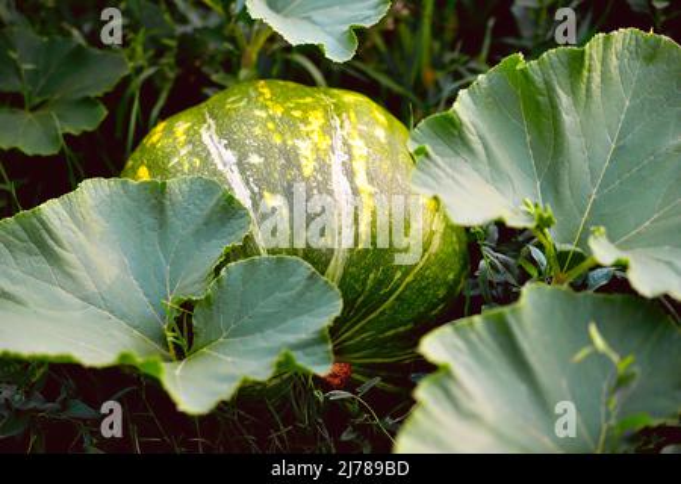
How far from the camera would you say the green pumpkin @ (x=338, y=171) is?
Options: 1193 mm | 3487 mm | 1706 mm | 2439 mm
1193 mm
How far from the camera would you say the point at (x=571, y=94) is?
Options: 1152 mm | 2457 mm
1152 mm
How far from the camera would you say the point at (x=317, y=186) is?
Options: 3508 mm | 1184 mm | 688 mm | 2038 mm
1184 mm
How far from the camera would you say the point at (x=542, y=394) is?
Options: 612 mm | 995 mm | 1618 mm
995 mm
